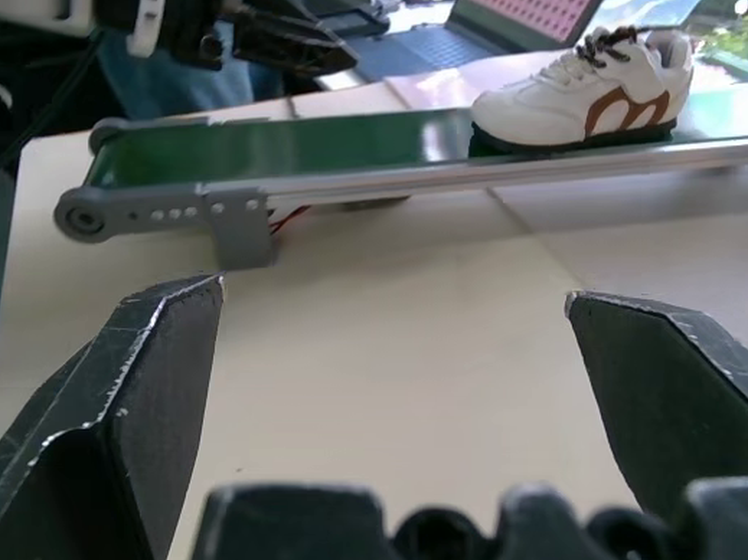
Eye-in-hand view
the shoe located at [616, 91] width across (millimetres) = 63
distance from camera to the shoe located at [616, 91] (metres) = 0.358
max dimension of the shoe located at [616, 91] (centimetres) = 14.0
